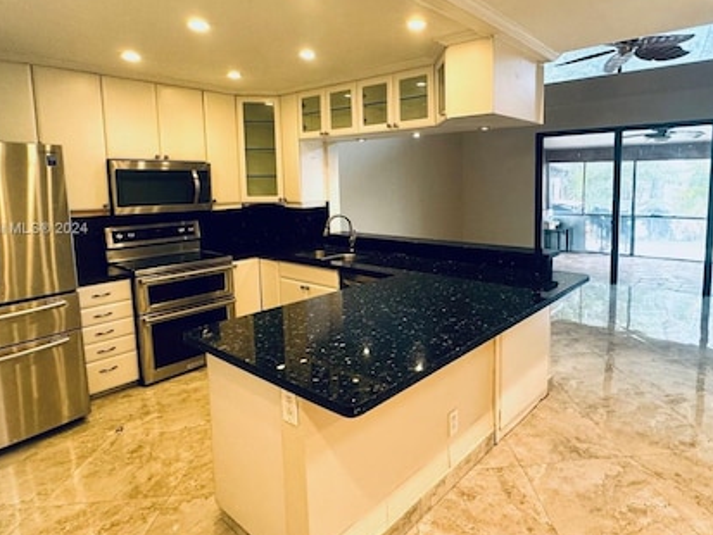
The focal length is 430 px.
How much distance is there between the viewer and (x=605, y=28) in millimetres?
2296

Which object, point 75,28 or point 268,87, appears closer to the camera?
point 75,28

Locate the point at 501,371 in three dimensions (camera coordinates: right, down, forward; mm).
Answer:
(829, 573, 2371)

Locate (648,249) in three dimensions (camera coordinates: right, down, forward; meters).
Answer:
(4.81, -0.30, 6.43)

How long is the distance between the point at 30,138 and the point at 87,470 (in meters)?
2.17

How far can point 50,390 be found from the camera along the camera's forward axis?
297cm

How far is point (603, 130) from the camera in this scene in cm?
532

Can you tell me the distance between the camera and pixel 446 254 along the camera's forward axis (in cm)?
340

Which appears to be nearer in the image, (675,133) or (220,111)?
(220,111)

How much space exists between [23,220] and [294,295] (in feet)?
6.20

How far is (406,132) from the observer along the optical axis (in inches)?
130

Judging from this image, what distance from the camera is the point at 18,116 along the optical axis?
10.4 ft

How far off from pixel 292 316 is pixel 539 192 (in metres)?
5.29

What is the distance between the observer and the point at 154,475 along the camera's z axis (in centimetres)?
253

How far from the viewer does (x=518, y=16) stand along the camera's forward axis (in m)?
2.18

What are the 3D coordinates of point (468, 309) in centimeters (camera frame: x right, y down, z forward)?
(57, 20, 209)

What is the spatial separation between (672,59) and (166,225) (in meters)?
5.55

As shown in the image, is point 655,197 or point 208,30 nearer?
point 208,30

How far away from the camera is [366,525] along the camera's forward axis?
1.80 meters

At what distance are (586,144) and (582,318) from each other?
3.12m

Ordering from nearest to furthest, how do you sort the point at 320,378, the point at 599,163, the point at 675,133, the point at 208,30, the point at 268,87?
the point at 320,378 < the point at 208,30 < the point at 268,87 < the point at 675,133 < the point at 599,163

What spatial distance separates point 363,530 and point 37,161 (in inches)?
105

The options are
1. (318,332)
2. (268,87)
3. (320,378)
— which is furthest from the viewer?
(268,87)
